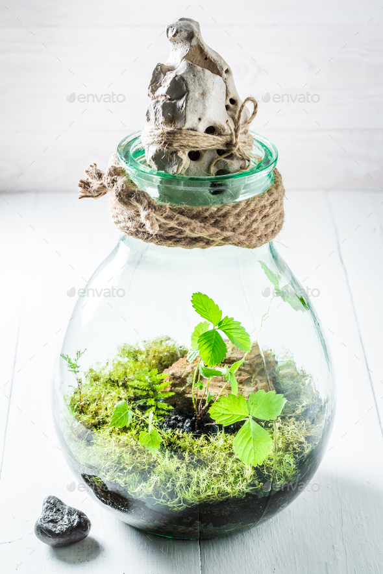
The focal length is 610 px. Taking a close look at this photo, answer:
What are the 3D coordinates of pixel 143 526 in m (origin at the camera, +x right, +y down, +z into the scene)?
(-0.07, 0.33, 0.84)

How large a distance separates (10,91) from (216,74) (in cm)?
132

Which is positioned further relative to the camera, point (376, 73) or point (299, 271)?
point (376, 73)

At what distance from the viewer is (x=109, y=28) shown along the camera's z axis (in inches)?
67.2

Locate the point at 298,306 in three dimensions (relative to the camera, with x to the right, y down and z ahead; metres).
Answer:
(0.14, 0.03, 0.79)

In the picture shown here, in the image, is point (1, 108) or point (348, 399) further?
point (1, 108)

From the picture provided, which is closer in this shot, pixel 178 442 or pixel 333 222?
pixel 178 442

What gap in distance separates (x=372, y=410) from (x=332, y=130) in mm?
1065

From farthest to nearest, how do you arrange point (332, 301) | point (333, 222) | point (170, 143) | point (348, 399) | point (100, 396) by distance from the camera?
point (333, 222)
point (332, 301)
point (348, 399)
point (100, 396)
point (170, 143)

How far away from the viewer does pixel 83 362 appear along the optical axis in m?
0.78

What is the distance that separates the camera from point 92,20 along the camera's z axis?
1697mm

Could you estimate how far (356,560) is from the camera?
2.84 ft

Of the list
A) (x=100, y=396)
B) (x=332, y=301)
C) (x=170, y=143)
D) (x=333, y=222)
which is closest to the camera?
(x=170, y=143)

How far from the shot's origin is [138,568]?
843 mm

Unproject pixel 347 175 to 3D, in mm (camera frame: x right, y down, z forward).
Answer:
(515, -368, 2006)

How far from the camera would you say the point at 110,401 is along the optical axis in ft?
2.56

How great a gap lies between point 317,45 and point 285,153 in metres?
0.34

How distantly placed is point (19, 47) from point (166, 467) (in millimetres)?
1419

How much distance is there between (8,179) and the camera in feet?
6.30

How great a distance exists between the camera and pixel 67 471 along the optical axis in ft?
3.37

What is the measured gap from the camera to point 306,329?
0.79 m

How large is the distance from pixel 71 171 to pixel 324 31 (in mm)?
868

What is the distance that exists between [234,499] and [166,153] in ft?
1.40
